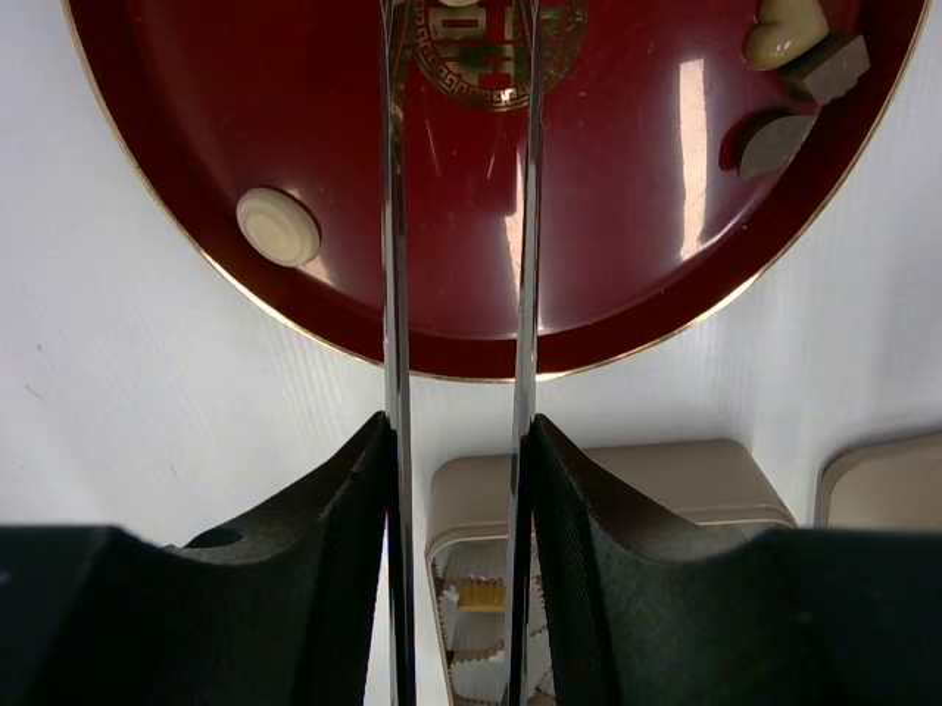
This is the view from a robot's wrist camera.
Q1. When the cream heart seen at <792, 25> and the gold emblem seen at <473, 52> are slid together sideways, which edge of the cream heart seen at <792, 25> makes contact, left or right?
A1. left

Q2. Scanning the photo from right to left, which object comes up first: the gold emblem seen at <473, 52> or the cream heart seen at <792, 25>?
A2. the cream heart

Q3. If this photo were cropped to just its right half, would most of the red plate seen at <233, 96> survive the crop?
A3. no

